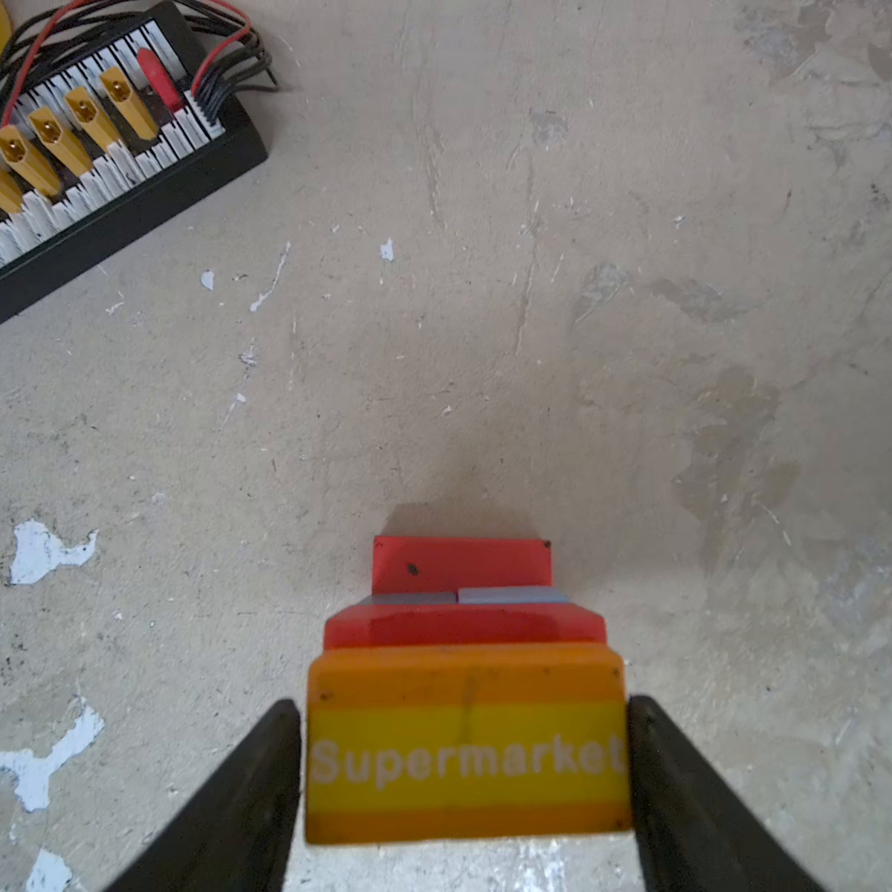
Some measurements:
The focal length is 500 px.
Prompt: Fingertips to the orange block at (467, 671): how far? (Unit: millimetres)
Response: 18 millimetres

